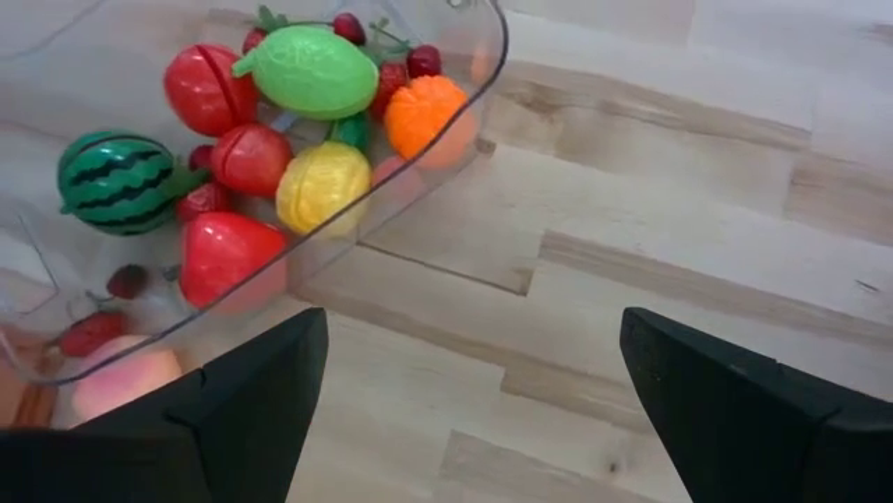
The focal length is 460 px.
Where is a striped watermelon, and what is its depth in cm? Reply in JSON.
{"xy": [115, 182], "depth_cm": 24.8}
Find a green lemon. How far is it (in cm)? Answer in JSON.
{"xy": [314, 70], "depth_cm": 23.9}
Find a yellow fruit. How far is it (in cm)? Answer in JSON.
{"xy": [324, 187], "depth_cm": 24.7}
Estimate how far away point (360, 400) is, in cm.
27.8
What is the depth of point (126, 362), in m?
0.256
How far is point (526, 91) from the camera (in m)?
0.289
